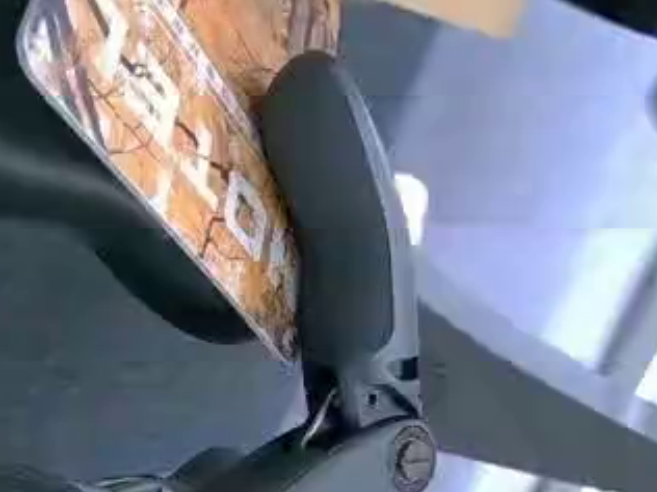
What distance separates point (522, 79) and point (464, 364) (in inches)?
42.98

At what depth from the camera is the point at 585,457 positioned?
1149 mm

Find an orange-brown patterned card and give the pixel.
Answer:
[184, 36]

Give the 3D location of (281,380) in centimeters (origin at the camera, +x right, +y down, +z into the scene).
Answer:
(-10.5, 30.7, 202.0)

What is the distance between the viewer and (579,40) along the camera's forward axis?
226.0 cm

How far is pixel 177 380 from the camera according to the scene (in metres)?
1.769

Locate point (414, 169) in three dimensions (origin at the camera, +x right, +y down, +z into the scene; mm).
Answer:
(194, -169, 2026)

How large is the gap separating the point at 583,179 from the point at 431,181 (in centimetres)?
75.6

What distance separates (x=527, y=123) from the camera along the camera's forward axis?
7.442 feet

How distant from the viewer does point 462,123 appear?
2071 mm

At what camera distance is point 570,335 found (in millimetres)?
3186

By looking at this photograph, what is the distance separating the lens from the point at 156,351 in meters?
1.687

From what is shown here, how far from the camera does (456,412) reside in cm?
128.0
